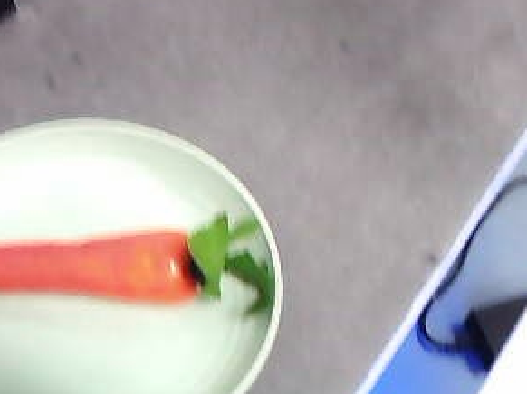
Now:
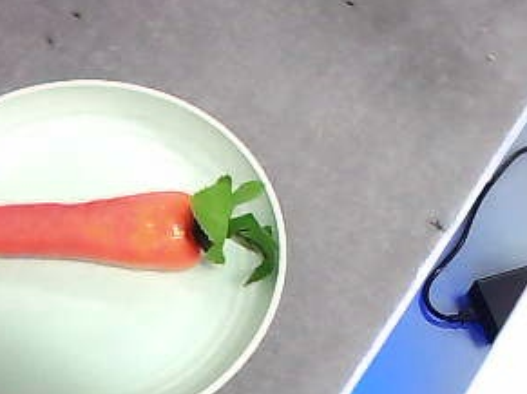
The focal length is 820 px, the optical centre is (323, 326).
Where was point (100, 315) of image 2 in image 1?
[98, 350]
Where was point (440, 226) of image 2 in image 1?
[435, 259]
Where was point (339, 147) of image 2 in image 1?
[334, 184]
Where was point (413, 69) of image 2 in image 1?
[406, 108]
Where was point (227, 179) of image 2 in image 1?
[224, 218]
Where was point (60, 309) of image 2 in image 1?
[58, 345]
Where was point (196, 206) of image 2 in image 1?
[193, 244]
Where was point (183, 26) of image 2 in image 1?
[181, 68]
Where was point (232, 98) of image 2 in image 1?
[229, 137]
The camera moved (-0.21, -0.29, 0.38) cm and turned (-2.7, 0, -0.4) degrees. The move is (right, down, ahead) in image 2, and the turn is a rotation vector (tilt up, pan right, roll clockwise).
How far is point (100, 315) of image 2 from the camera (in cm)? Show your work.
In image 1: (98, 350)
Lens distortion: small
Corrected for the turn = (98, 350) rotated by (2.7, 0, 0.4) degrees = (98, 310)
Parallax in y = 310 - 315 = -5 px, too small to triangulate
Estimated depth ~ 41.9 cm
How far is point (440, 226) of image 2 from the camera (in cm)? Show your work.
In image 1: (435, 259)
Lens distortion: small
Corrected for the turn = (435, 259) rotated by (2.7, 0, 0.4) degrees = (436, 221)
Parallax in y = 221 - 226 = -5 px, too small to triangulate
Estimated depth ~ 46.4 cm
